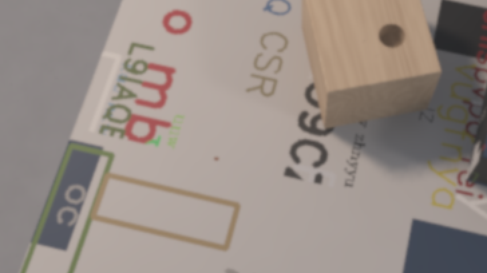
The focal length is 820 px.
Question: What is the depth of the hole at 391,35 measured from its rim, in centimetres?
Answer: 1.3

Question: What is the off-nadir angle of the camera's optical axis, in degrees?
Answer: 20

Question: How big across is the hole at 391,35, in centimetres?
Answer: 1.6

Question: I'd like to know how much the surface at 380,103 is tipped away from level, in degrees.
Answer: 90

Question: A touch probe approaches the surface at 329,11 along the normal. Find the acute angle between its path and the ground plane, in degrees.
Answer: 90

